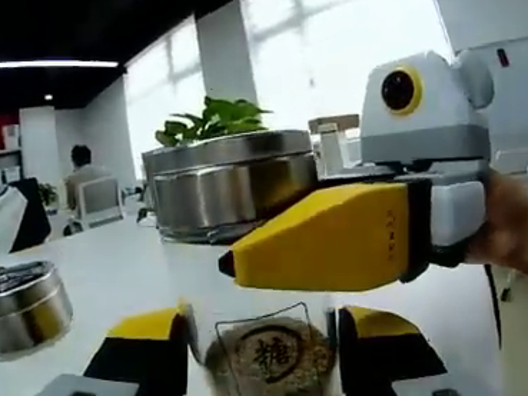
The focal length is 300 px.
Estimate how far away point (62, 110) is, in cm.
430.9
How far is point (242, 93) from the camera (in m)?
2.78
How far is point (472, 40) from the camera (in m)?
1.55
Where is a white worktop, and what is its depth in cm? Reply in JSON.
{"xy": [471, 310], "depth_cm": 18.4}
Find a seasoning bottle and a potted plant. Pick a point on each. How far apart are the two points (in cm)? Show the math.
Seasoning bottle: at (259, 339), depth ≈ 7.8 cm
Potted plant: at (213, 120), depth ≈ 95.2 cm
Difference across the image ≈ 28.7 cm
Depth difference = 95.2 − 7.8 = 87.4 cm
Total distance = √(difference across the image² + depth difference²) = √(28.7² + 87.4²) = 92.0 cm
